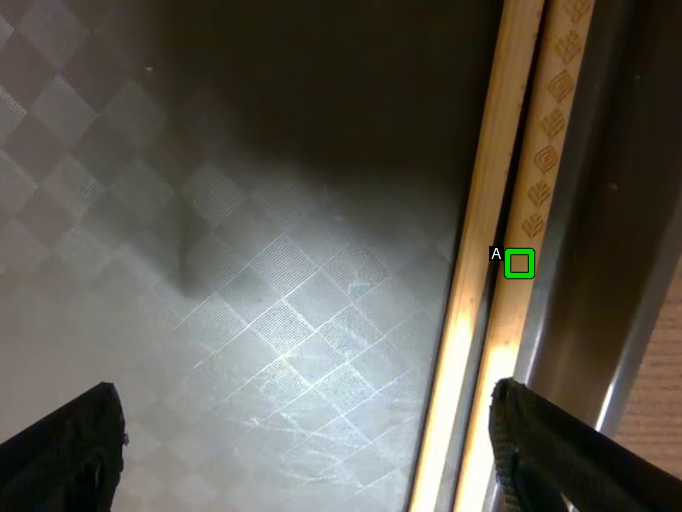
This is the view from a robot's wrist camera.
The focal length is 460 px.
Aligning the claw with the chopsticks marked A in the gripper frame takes 2.0 inches to the right and 1.0 inches up.
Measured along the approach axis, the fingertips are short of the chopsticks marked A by 0.9 inches.
